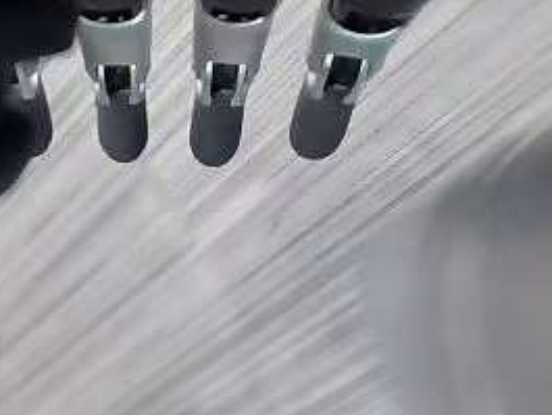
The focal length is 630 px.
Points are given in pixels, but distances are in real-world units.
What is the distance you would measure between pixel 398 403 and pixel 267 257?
185 mm

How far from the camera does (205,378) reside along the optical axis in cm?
68.8

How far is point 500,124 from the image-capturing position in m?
0.615

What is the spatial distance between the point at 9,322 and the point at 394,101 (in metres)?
0.532

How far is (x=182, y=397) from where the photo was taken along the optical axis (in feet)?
2.283

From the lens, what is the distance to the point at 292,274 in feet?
2.168

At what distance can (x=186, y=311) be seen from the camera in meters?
0.695

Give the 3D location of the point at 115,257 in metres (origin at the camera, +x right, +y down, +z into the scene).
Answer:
(-0.186, 0.057, 0.726)

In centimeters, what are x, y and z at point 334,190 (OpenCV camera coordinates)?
(5.3, -1.5, 65.1)

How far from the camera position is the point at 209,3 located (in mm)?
124

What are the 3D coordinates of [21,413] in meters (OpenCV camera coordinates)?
(-0.331, 0.273, 0.771)

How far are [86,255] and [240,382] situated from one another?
239 millimetres

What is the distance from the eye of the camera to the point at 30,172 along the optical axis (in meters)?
0.764

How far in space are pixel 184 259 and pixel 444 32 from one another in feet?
1.068

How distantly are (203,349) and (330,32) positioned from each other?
0.594m

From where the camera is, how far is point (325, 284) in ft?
2.133

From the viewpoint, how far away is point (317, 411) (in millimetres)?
646

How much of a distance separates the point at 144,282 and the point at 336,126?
0.577m
